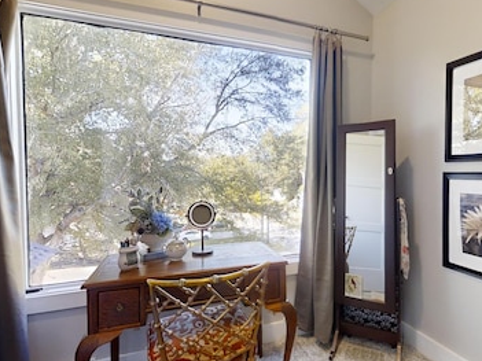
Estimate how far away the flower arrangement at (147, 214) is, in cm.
177.0
